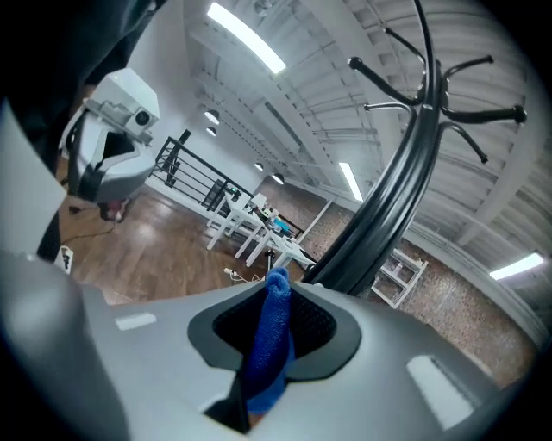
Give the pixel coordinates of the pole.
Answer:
(392, 203)

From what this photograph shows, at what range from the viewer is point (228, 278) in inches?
61.03

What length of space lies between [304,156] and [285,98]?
1722mm

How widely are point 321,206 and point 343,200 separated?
81.3cm

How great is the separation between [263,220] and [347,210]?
2.706 metres

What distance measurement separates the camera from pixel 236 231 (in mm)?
3210

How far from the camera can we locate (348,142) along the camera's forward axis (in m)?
2.190

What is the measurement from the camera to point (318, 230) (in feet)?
13.510

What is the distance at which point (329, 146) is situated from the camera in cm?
277.7

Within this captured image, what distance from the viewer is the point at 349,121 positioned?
1.718 m

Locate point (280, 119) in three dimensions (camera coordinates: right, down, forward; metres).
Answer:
(0.047, -2.245, 2.519)

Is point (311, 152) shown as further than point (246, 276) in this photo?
Yes

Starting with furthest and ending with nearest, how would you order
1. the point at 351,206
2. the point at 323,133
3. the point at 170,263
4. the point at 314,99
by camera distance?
the point at 351,206, the point at 323,133, the point at 314,99, the point at 170,263

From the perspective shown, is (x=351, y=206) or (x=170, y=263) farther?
(x=351, y=206)

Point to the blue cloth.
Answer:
(269, 341)

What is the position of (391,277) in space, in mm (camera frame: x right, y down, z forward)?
(2448, 1288, 2171)

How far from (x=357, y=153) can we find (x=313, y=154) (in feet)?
3.688

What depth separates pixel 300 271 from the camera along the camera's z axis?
143.19 inches

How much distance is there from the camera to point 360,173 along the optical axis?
2735 mm
